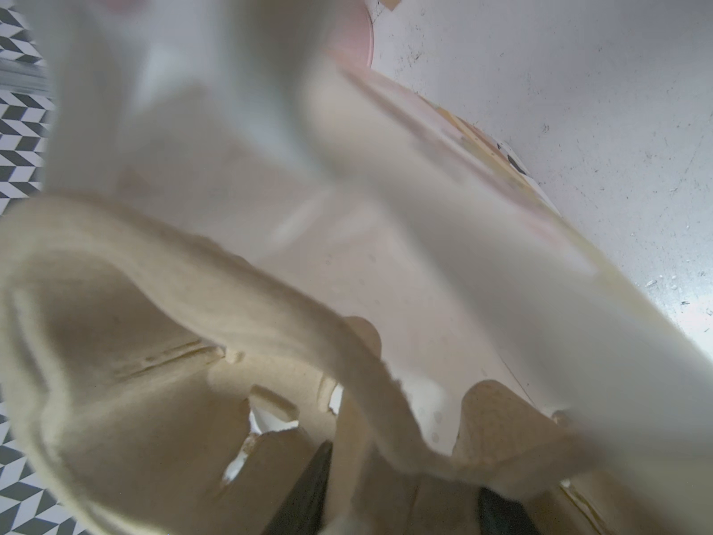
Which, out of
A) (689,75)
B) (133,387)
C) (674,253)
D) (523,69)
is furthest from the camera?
(523,69)

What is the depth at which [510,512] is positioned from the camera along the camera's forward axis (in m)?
0.057

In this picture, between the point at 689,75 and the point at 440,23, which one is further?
the point at 440,23

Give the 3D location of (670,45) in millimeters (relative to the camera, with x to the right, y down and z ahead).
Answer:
(191, -128, 167)

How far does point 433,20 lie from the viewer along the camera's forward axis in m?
0.252

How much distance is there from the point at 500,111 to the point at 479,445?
9.68 inches

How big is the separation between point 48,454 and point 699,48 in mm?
328

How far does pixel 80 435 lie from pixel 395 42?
1.044 feet

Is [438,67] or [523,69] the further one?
[438,67]

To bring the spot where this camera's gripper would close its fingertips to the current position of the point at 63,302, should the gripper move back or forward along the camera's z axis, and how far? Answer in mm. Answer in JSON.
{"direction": "back", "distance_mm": 25}

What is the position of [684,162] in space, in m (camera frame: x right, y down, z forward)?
(0.211, -0.064, 0.173)

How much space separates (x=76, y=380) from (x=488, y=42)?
29.5 cm

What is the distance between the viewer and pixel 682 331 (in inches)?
7.46

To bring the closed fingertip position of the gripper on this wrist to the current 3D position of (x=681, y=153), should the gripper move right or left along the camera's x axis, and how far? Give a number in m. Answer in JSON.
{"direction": "right", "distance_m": 0.198}

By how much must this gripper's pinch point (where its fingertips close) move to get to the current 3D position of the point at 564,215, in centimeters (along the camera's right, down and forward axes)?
(15.5, -9.3, 12.9)

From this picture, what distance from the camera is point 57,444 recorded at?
77 mm

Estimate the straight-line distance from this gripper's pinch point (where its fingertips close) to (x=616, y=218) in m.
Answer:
0.228

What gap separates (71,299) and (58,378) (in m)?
0.019

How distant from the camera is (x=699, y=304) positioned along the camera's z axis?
0.180 meters

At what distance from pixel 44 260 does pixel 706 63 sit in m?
0.301

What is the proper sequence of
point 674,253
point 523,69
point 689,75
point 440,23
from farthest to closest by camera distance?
point 440,23 > point 523,69 > point 674,253 > point 689,75

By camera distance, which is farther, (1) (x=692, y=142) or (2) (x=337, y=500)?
(1) (x=692, y=142)

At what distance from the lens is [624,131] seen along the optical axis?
188mm

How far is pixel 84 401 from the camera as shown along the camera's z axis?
7.9cm

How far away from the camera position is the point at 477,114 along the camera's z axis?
24.6 centimetres

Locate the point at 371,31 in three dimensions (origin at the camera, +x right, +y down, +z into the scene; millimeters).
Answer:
(16, -204, 286)

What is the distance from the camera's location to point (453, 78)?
0.251 metres
